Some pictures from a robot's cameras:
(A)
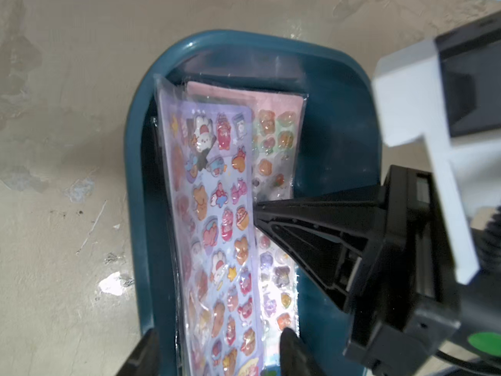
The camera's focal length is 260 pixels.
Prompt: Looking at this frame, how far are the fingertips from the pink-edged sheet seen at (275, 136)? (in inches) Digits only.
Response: 5

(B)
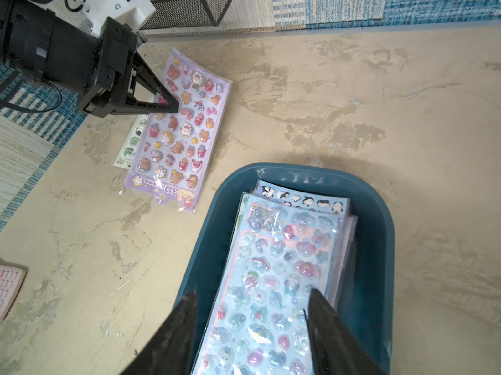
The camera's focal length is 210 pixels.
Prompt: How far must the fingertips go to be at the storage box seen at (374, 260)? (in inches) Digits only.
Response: 6

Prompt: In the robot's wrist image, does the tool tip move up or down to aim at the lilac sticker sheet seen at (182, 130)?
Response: up

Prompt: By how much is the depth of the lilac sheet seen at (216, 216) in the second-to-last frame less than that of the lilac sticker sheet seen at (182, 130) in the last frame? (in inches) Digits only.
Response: 6

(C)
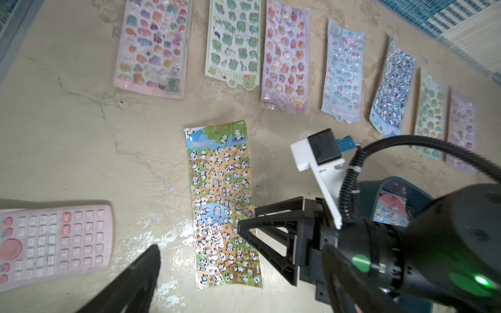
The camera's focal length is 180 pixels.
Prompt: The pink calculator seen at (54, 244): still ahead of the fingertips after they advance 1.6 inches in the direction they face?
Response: yep

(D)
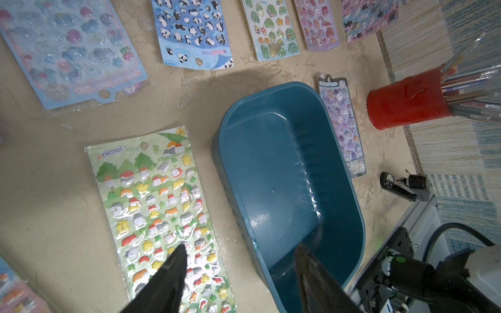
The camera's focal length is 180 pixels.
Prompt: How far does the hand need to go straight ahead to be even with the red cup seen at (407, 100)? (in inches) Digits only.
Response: 11

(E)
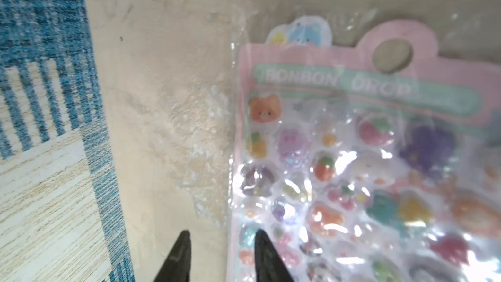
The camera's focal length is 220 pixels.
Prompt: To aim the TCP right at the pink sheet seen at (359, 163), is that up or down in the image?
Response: up

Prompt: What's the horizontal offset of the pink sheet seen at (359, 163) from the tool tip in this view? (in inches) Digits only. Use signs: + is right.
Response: +2

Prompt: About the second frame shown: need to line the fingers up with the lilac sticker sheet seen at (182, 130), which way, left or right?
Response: left

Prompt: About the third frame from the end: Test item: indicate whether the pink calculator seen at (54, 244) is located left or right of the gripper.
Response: left

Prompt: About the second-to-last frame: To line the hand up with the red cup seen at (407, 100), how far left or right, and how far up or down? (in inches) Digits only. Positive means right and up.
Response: [+12, +1]

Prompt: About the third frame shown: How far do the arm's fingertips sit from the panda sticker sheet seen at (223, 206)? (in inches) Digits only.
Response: 7

